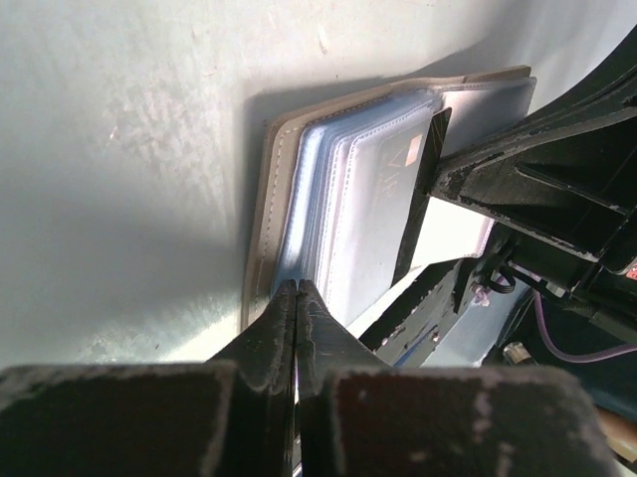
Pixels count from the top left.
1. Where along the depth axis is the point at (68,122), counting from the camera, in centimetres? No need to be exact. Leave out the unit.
8
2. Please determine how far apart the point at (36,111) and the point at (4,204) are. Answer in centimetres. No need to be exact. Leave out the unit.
2
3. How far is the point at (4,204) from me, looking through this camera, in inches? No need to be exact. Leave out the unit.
3
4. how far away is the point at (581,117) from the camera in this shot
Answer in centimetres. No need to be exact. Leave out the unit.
17
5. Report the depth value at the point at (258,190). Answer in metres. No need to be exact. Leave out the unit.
0.12
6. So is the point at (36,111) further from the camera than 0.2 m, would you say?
no
